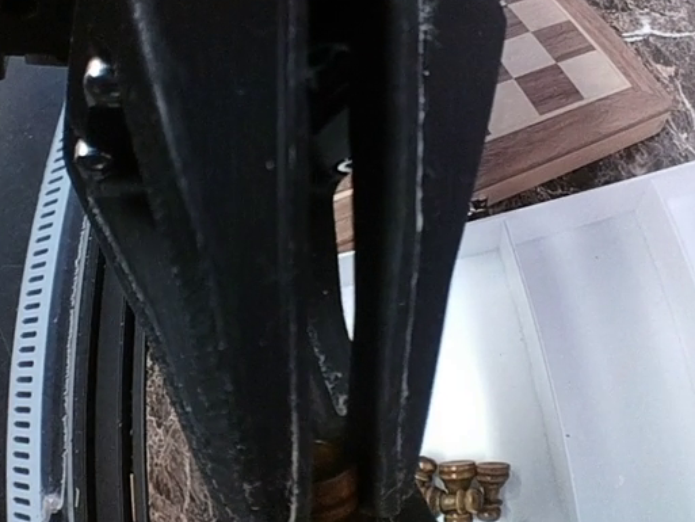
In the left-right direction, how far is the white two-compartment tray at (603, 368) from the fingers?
Right by 13.1 centimetres.
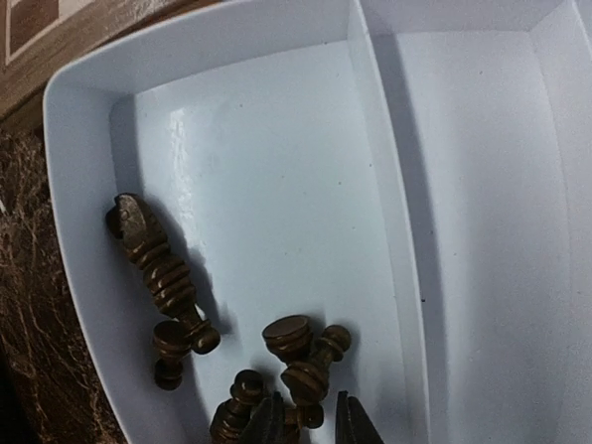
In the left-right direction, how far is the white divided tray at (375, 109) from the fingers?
Right by 2.1 centimetres.
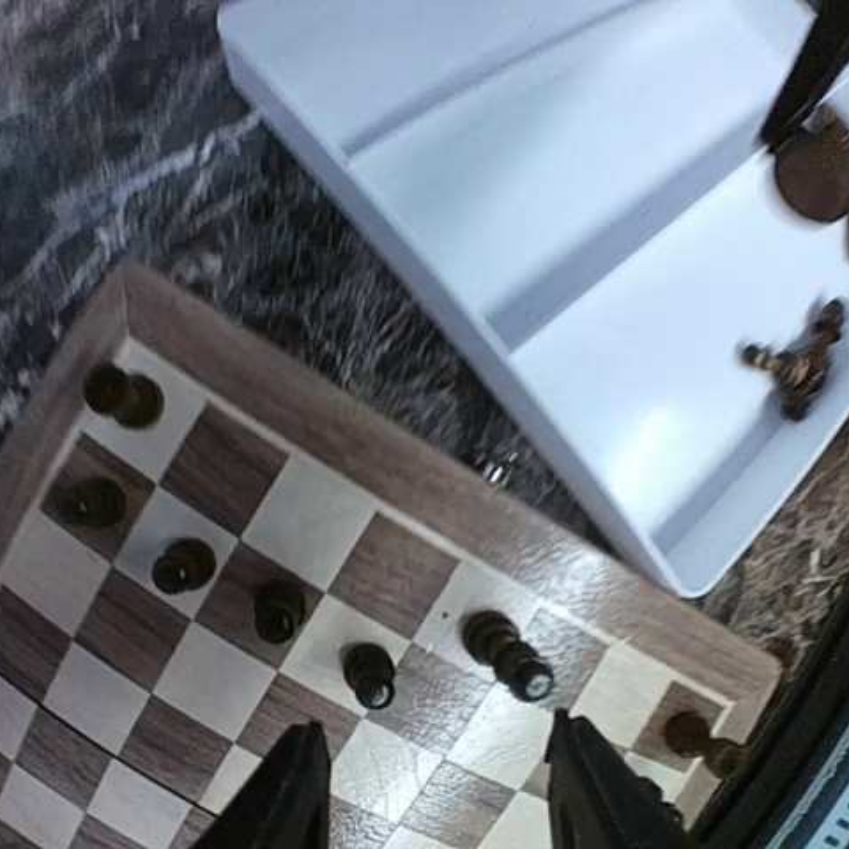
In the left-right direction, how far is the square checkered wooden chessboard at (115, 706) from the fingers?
Left by 10.2 centimetres.
